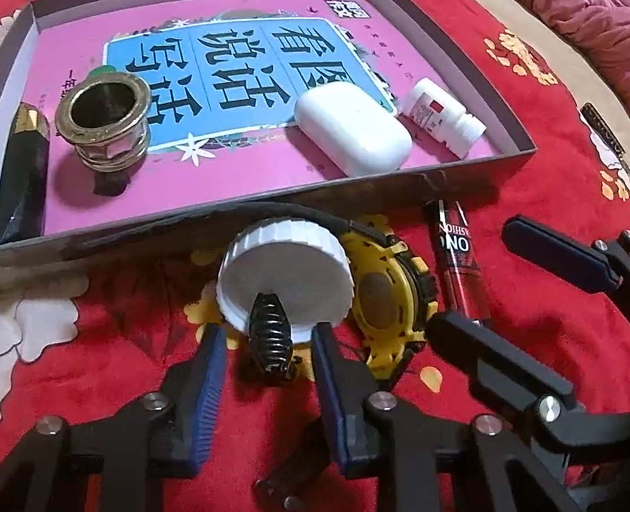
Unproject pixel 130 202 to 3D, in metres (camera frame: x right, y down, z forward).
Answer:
(-0.081, -0.023, 0.140)

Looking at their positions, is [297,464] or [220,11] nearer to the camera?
[297,464]

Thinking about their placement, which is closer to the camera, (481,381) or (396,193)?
(481,381)

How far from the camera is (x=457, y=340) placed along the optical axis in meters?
0.103

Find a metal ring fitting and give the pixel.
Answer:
(104, 124)

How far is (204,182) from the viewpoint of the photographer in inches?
5.98

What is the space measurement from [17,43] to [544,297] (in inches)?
15.00

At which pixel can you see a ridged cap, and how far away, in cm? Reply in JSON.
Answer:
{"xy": [286, 271], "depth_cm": 12.3}

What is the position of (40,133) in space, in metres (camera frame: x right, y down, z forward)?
(-0.128, -0.058, 0.123)

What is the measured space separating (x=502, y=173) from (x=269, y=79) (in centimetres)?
14.7

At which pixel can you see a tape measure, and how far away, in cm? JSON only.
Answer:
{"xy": [390, 295], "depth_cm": 13.5}

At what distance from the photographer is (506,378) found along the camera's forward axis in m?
0.090

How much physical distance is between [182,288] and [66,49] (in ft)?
0.643

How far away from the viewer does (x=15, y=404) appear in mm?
94

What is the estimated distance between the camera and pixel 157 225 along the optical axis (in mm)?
112

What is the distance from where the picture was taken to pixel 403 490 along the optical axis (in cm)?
5.4

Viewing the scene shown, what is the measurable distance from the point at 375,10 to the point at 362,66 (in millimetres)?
101

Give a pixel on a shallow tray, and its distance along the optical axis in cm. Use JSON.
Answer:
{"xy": [182, 216], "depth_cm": 11.3}

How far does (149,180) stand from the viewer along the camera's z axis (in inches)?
5.76

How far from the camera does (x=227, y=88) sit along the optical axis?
0.583 feet

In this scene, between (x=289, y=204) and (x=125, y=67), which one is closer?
(x=289, y=204)

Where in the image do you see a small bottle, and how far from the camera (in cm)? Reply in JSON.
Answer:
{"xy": [442, 115], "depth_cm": 17.7}

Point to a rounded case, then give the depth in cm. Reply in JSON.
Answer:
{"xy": [353, 127], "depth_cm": 15.7}
